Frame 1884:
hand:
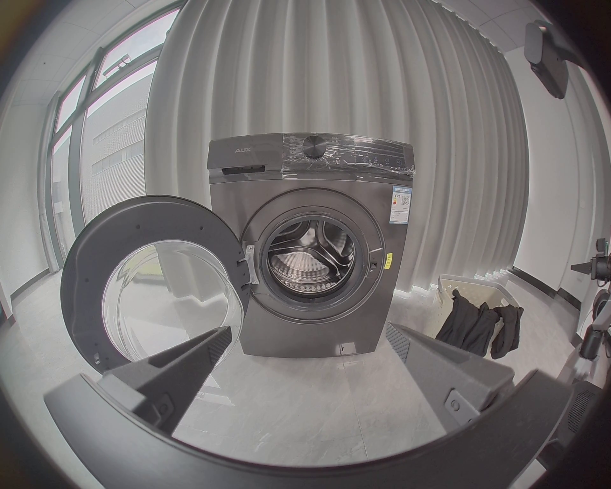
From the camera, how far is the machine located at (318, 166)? around 39.2 centimetres
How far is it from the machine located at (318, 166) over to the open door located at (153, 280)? around 163.9 centimetres
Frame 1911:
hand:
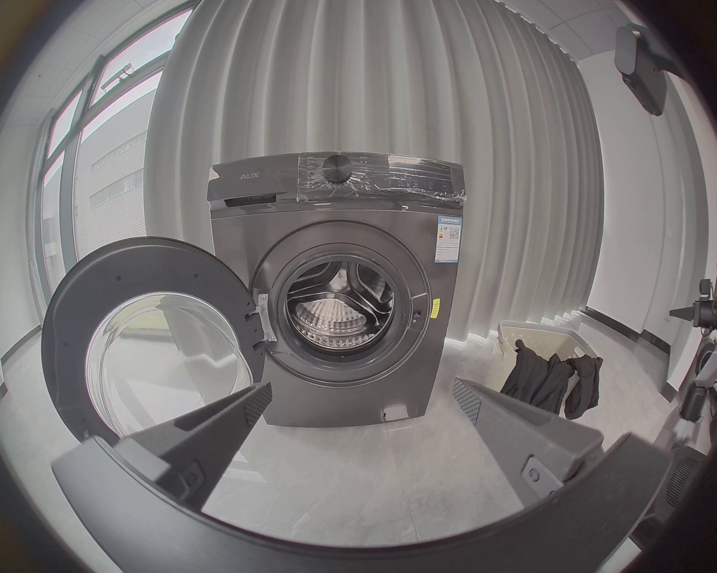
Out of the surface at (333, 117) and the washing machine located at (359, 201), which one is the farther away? the surface at (333, 117)
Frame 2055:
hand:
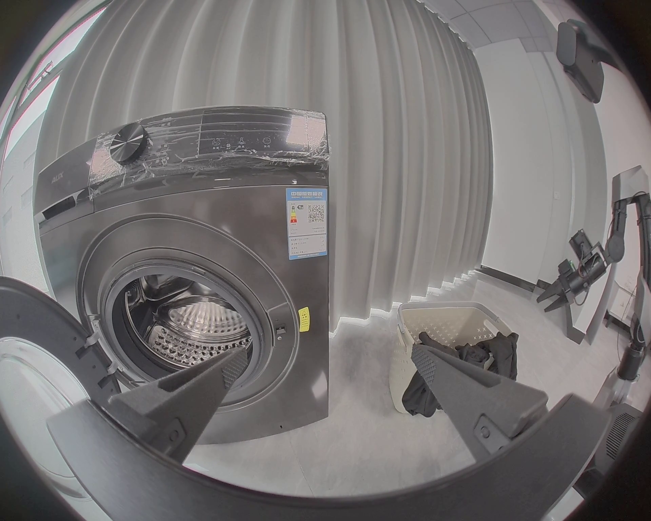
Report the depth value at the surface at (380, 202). around 80.2 centimetres
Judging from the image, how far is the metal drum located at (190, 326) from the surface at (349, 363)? around 66.4 centimetres
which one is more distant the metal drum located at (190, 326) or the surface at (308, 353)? the metal drum located at (190, 326)
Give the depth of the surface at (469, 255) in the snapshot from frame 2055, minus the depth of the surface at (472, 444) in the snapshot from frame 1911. 100.4 centimetres
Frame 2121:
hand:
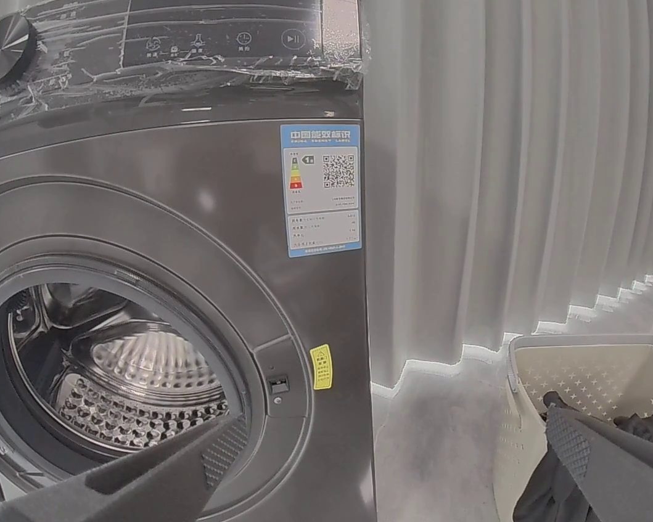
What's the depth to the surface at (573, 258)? around 99.5 centimetres
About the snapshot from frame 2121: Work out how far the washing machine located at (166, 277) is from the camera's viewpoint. around 26.8 centimetres
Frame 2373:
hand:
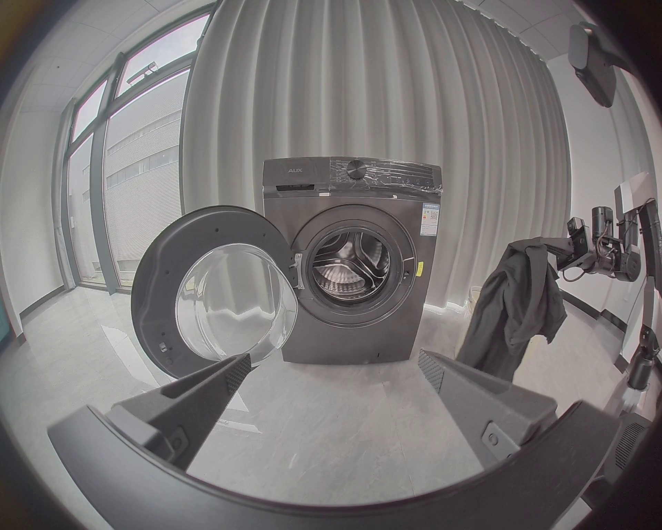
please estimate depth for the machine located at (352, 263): around 90.0 centimetres
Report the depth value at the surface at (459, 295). around 114.4 centimetres
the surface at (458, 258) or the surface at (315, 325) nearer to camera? the surface at (315, 325)
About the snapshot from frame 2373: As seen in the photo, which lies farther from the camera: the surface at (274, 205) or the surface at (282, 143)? the surface at (282, 143)
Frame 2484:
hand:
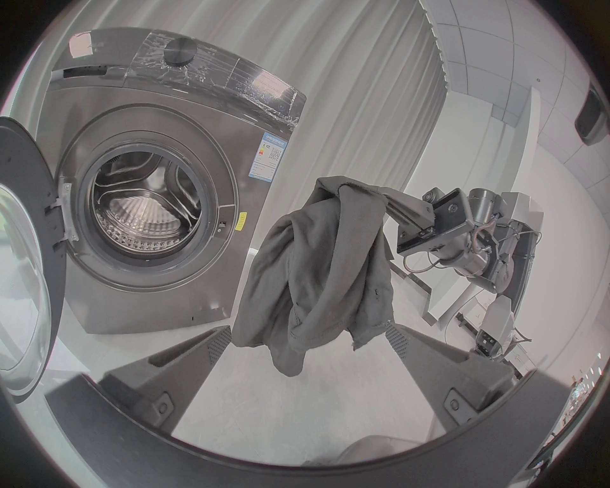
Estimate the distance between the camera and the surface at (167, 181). around 45.6 centimetres
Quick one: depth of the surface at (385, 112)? around 101.2 centimetres
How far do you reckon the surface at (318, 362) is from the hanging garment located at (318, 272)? around 69.3 centimetres
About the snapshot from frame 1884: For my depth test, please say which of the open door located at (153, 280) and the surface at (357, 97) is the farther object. the open door located at (153, 280)
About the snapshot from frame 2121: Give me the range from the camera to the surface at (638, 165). around 95.3 centimetres
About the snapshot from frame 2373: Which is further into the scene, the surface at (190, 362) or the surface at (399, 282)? the surface at (399, 282)
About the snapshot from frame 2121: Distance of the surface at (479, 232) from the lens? around 88.3 centimetres
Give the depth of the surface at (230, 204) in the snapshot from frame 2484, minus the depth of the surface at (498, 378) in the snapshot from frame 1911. -16.1 centimetres
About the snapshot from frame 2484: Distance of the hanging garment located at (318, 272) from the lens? around 16.0 centimetres
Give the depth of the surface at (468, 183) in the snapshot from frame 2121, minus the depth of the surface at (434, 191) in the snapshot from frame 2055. -23.2 centimetres
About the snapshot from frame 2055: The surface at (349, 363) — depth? around 73.7 centimetres
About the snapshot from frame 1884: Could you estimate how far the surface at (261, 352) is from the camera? around 61.5 centimetres
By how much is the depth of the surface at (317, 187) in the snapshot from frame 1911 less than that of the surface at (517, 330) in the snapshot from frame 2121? 69.2 centimetres
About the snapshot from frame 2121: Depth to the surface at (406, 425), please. around 78.4 centimetres
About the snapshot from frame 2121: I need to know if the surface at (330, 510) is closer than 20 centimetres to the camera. nope
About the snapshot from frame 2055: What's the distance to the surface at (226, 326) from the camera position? around 51.0 centimetres
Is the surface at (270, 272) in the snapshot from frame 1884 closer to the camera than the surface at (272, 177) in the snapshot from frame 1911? nope
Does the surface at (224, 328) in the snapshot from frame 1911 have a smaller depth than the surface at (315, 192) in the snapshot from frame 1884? yep
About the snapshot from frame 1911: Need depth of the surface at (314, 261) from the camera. around 41.6 centimetres
